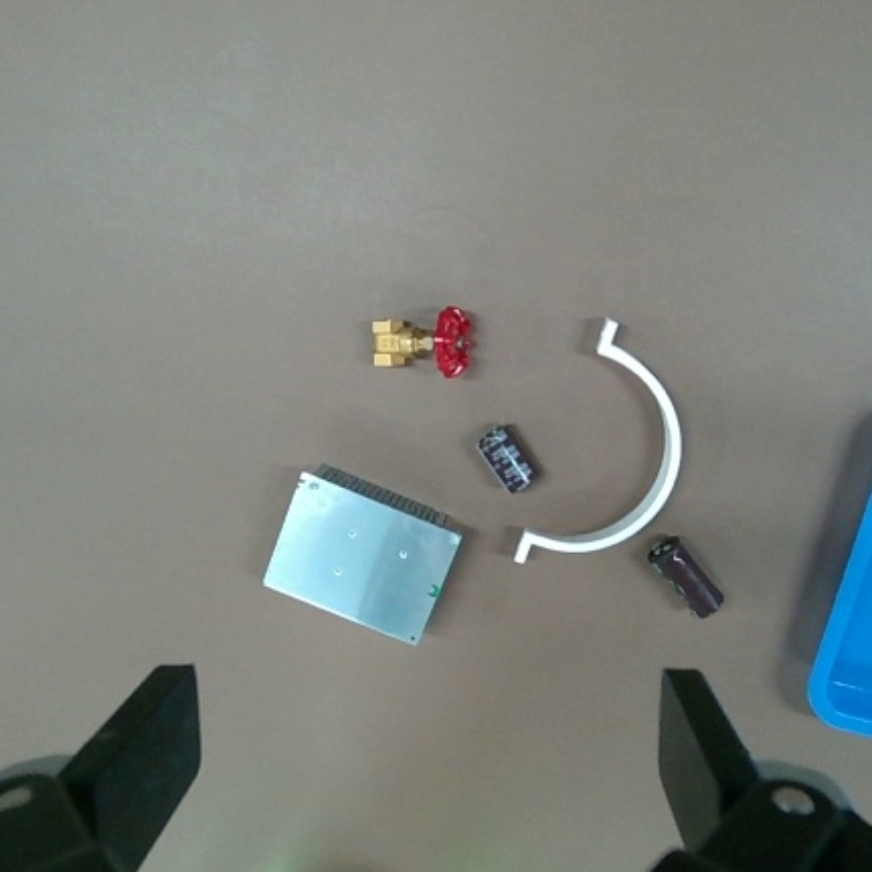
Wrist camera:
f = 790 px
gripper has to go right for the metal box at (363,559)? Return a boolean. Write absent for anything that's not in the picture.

False

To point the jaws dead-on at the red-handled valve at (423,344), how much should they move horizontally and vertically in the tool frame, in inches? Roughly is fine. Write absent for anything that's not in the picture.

1 inch left and 3 inches up.

